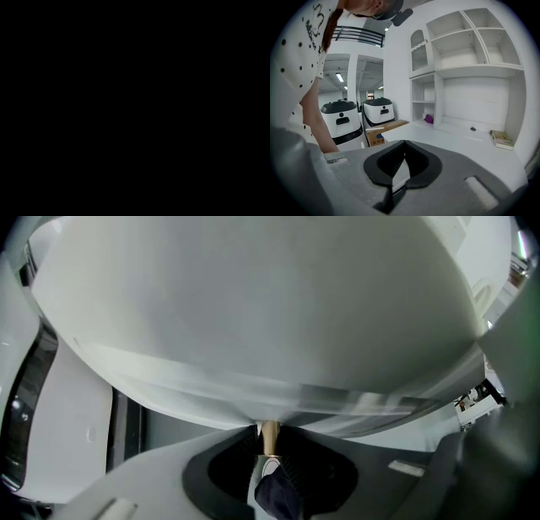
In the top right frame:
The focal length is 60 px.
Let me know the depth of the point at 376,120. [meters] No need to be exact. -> 0.98 meters
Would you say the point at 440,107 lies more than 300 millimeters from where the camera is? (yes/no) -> yes
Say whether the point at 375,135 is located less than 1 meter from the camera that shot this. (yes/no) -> yes
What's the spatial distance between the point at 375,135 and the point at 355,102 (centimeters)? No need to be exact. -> 119 centimeters
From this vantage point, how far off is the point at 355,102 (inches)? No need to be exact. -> 53 inches
